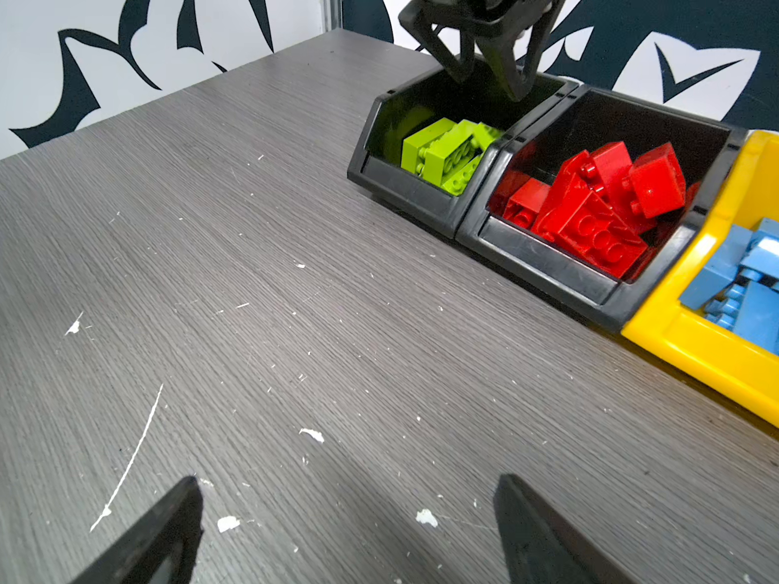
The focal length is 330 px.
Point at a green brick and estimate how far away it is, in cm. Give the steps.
Location: (450, 152)
Opposite edges: (439, 138), (462, 167)
Span in pixels = sqrt((462 - 439)^2 + (167 - 138)^2) = 37 px
Real span: about 3.3 cm
Distance = focal length * real span / span in pixels = 330 * 3.3 / 37 = 29.4 cm
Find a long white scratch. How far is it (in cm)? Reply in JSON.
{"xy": [106, 512], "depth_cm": 18.4}
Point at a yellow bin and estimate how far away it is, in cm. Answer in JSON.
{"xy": [731, 365], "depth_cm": 18.2}
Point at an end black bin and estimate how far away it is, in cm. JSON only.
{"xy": [596, 116], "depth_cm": 29.6}
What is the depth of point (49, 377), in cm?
23.4
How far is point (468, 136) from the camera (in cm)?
31.2
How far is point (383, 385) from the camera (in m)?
0.22
